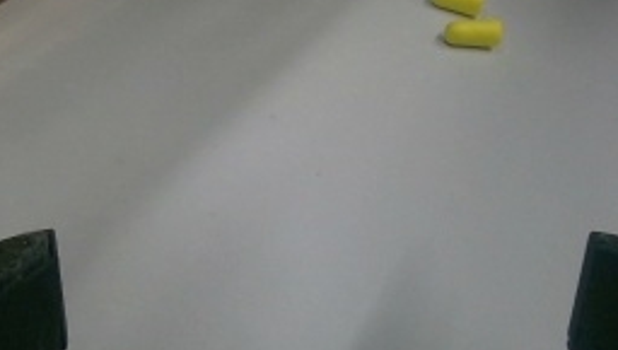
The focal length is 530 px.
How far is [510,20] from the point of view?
27.5 centimetres

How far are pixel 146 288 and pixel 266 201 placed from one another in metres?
0.05

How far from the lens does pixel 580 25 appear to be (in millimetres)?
283

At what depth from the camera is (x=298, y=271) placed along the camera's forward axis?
0.16 metres

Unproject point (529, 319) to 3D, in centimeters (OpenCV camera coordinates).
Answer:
(6.7, 4.4, 16.2)

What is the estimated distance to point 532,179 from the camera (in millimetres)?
203

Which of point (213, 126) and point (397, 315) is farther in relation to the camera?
point (213, 126)

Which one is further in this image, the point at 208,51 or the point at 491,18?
the point at 491,18

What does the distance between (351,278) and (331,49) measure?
0.379 feet

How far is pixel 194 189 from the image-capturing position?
17.4 centimetres

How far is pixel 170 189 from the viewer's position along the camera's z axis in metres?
0.17

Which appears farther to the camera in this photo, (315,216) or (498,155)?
(498,155)

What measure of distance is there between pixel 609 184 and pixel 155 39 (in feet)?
0.62

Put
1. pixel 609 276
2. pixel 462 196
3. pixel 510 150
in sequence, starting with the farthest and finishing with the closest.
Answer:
1. pixel 510 150
2. pixel 462 196
3. pixel 609 276

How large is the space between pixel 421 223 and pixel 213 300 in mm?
75

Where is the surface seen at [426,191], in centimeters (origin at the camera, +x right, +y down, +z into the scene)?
(4.1, 0.6, 19.0)

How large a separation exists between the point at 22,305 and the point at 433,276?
125mm

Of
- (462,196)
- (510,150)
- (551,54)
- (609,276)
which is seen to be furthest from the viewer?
(551,54)

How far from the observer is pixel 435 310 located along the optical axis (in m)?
0.16

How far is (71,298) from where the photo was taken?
5.54 inches

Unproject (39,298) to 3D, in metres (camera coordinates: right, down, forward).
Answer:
(-0.041, 0.019, 0.076)

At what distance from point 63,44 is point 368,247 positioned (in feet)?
0.49

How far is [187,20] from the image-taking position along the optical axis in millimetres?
235
